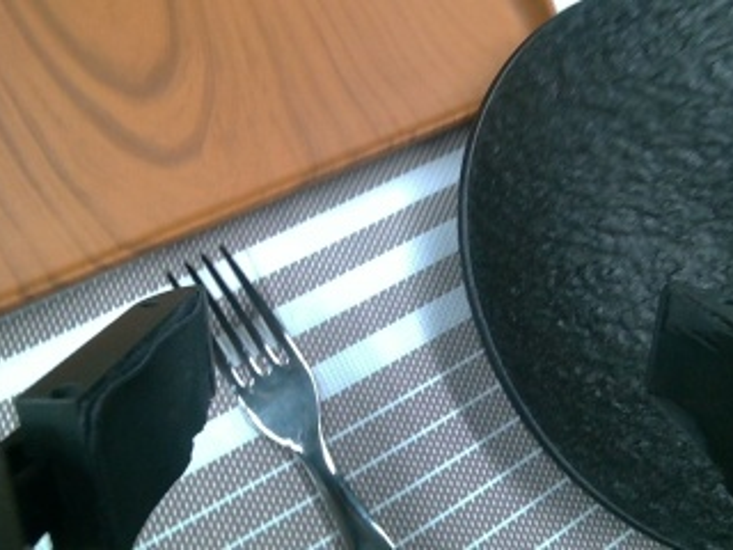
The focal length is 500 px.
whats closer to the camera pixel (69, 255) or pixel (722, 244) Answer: pixel (69, 255)
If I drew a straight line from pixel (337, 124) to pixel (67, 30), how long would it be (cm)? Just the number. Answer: 9.8
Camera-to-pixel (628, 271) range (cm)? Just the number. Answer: 17.4
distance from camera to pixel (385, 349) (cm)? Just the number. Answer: 16.6
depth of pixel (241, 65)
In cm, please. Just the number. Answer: 18.0
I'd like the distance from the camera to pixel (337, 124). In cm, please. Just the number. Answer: 17.9
